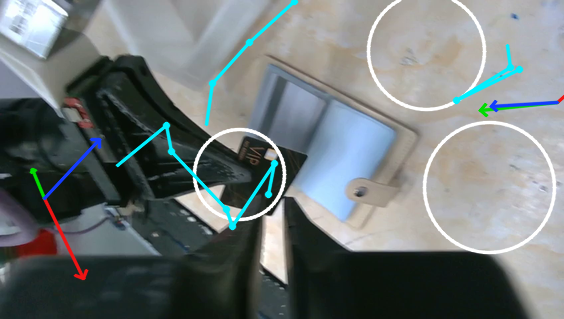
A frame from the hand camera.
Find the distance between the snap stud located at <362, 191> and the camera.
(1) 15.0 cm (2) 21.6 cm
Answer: (2) 21.6 cm
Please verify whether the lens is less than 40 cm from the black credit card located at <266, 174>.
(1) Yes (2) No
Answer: (1) Yes
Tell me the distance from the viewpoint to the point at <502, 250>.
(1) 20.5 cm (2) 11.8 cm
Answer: (1) 20.5 cm
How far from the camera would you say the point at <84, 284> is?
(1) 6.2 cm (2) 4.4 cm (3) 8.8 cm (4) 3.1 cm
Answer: (4) 3.1 cm
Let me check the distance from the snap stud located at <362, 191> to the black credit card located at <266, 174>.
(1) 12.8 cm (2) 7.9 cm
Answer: (2) 7.9 cm
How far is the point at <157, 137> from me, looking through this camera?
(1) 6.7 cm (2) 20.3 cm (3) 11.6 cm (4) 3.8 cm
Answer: (2) 20.3 cm
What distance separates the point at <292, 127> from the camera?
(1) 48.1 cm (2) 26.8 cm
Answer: (2) 26.8 cm
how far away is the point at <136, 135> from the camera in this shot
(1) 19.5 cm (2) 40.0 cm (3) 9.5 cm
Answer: (1) 19.5 cm
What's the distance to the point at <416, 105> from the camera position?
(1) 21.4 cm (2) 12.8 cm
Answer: (1) 21.4 cm
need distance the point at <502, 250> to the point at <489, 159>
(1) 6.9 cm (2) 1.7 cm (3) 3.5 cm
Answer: (1) 6.9 cm
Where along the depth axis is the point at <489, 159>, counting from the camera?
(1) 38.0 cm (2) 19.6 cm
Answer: (2) 19.6 cm
